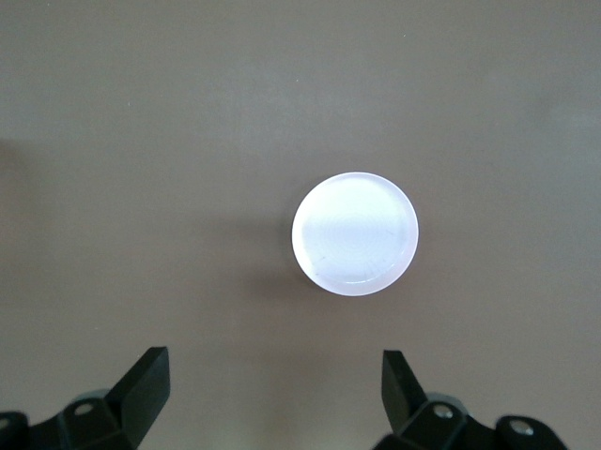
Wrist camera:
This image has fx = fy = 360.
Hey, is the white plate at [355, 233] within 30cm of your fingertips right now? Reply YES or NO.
NO
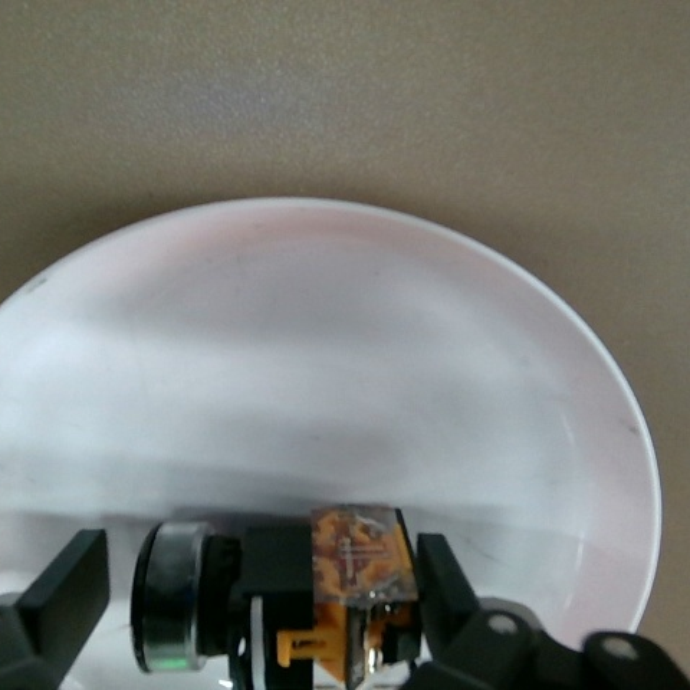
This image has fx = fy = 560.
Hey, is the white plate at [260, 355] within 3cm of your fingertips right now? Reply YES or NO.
NO
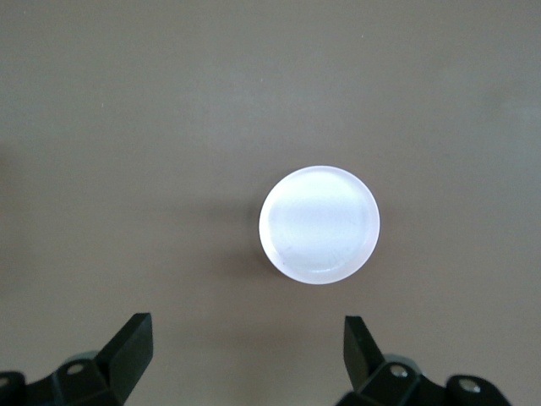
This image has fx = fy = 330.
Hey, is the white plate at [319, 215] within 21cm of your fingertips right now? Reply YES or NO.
NO
